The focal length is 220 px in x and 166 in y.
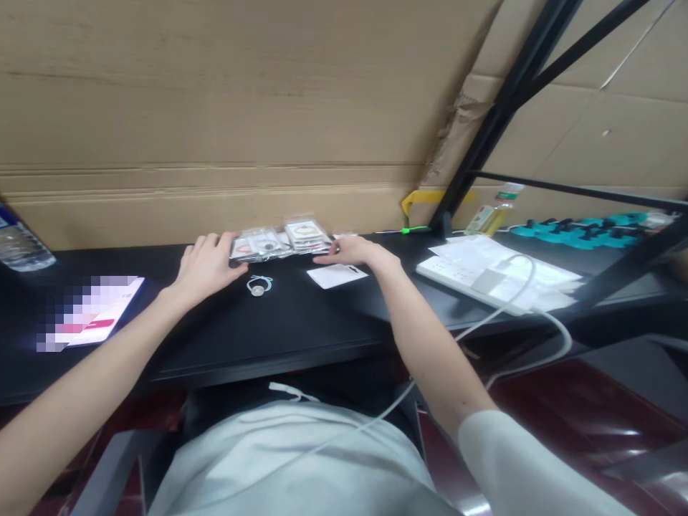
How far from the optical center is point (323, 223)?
583 mm

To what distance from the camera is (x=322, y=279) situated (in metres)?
0.432

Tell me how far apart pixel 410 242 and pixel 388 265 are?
35.4 centimetres

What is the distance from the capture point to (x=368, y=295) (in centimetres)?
43.5

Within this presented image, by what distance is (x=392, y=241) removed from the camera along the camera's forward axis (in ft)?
2.184

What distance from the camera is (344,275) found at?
0.453 meters

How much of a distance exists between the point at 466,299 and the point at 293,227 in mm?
397

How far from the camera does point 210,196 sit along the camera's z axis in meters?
0.434

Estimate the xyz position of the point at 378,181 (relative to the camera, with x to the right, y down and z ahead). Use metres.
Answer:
(0.083, -0.253, 0.572)

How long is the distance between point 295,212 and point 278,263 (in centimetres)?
17.6

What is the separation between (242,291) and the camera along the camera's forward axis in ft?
1.180

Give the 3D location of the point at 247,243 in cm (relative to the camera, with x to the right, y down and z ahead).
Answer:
(-22.6, -4.5, 48.5)

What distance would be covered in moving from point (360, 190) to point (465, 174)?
262mm

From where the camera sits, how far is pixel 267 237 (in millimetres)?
517

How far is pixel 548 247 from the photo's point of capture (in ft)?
2.506

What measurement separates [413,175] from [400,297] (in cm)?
46.7

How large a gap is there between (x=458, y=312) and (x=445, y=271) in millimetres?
108

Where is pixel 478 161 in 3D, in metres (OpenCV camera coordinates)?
(0.310, -0.302, 0.586)
